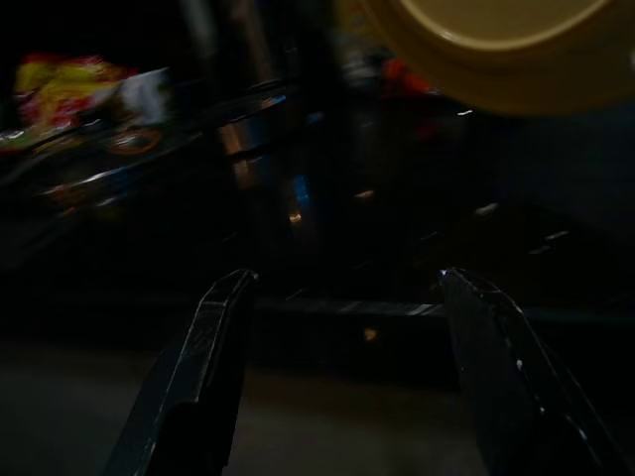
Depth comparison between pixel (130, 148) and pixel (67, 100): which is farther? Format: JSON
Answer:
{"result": "pixel (67, 100)"}
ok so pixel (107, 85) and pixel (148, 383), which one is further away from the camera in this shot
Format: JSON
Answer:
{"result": "pixel (107, 85)"}
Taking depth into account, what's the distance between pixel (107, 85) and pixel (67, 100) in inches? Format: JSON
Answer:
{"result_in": 2}
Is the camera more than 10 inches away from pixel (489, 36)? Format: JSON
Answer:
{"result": false}
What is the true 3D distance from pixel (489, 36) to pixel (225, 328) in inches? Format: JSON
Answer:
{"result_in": 7}
